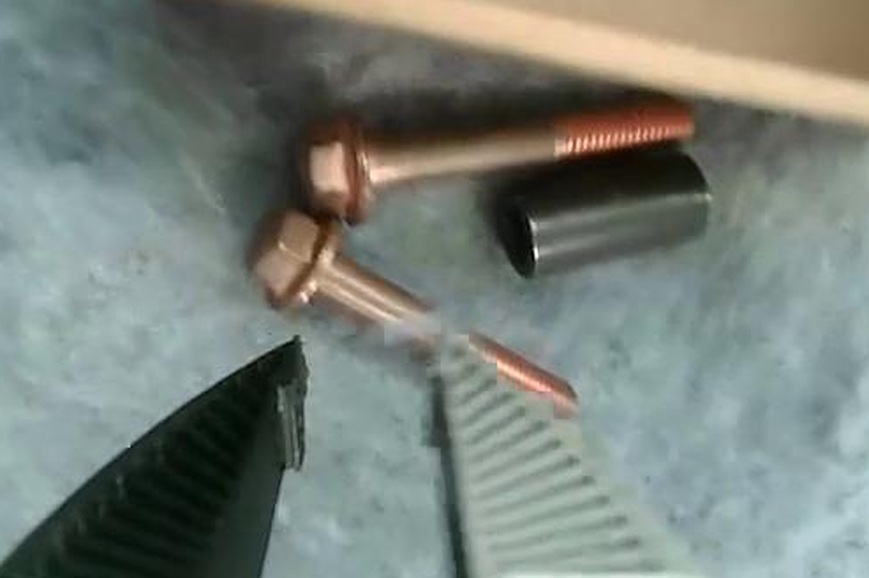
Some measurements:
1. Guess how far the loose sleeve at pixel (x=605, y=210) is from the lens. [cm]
15.0 cm
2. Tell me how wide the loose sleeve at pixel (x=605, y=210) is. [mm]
20 mm
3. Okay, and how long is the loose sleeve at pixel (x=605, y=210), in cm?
4.1 cm
